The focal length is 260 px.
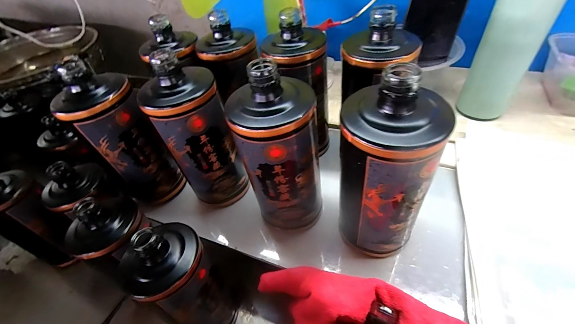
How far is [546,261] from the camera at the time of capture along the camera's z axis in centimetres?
26.0

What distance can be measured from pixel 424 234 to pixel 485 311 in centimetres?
8.6

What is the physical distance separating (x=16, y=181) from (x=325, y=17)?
563 millimetres

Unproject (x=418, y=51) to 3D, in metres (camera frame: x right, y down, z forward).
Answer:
(0.132, -0.111, 0.264)

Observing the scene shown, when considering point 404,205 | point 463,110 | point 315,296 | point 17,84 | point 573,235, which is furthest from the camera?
point 17,84

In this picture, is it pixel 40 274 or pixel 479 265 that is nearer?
pixel 479 265

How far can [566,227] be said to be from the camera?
0.916 feet

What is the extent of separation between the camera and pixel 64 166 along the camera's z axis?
350mm

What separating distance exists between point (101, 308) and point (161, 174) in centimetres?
24.0

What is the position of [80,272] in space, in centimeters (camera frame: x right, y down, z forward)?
(-35.4, 18.9, 44.8)

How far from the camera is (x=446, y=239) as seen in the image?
0.960 ft

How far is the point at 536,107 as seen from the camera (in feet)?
1.317

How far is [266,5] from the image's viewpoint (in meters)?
0.400

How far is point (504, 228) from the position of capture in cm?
28.7

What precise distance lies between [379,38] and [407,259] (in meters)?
0.236

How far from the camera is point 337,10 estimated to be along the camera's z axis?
483mm

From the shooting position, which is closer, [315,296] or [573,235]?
[315,296]

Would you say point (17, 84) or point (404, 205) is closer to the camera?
point (404, 205)

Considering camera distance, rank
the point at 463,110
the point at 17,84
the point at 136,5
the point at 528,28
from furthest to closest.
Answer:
the point at 136,5 > the point at 17,84 > the point at 463,110 > the point at 528,28

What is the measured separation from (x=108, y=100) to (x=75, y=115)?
3.5cm

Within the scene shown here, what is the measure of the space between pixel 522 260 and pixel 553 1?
11.23 inches

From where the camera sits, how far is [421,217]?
0.316m

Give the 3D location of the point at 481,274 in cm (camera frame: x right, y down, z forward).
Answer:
(19.0, 11.0, 25.7)
